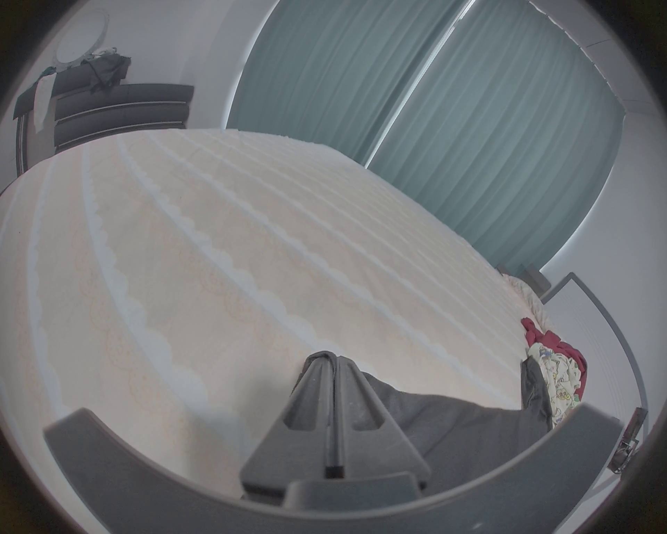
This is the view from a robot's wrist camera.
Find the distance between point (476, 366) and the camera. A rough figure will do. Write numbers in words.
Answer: nineteen centimetres
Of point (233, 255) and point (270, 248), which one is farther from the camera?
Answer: point (270, 248)
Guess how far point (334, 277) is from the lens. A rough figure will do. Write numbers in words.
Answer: nineteen centimetres
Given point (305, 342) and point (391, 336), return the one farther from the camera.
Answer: point (391, 336)
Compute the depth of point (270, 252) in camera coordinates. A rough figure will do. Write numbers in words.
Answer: seventeen centimetres
